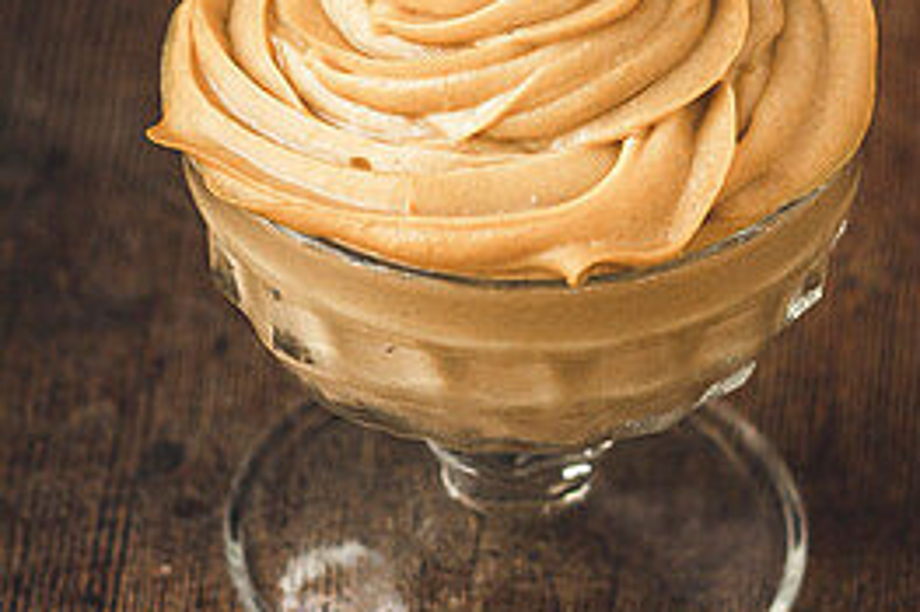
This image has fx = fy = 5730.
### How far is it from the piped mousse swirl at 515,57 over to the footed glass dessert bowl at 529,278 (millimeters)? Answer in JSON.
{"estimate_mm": 27}

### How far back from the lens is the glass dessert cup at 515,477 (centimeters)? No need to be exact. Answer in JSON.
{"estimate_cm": 71}

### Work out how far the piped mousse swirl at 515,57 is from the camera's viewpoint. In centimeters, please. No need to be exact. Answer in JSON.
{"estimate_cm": 65}

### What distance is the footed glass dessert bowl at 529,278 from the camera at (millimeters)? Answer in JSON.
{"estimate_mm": 637}

